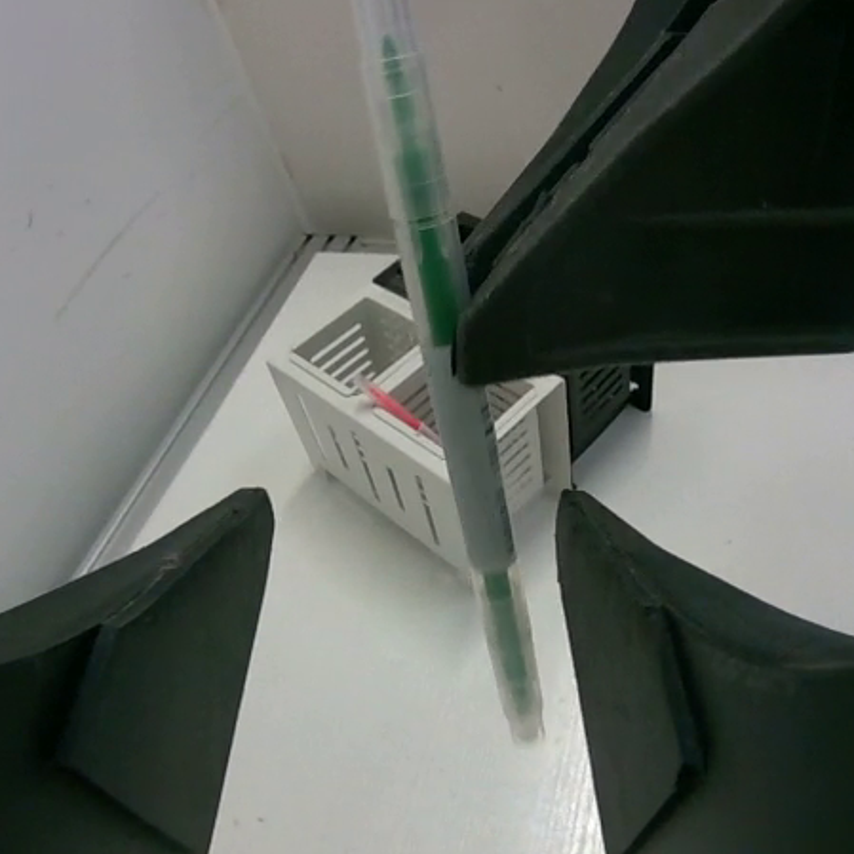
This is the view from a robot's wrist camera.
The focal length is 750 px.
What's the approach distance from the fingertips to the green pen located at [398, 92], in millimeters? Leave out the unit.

19

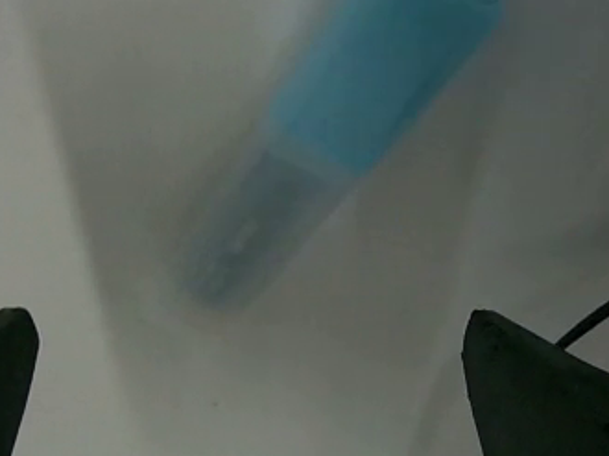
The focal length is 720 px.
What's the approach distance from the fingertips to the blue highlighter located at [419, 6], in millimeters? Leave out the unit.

27

